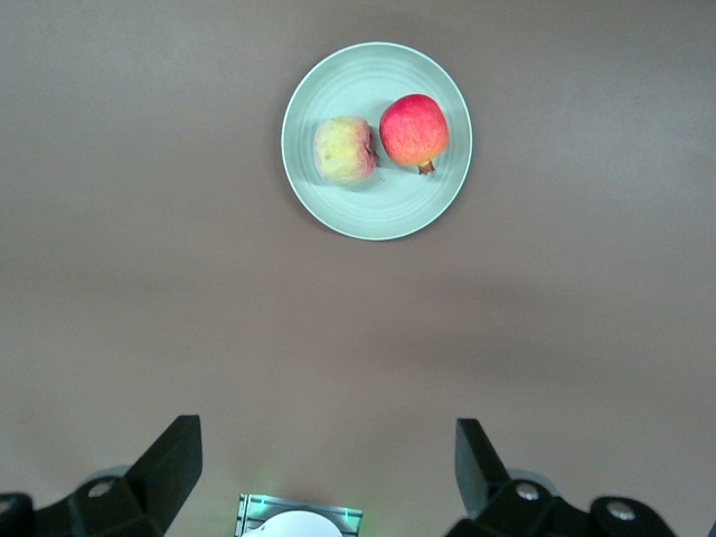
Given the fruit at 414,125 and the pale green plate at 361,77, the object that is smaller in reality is the fruit.
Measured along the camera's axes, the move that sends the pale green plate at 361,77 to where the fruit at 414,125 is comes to 0.056 m to the right, 0.075 m down and 0.052 m back.
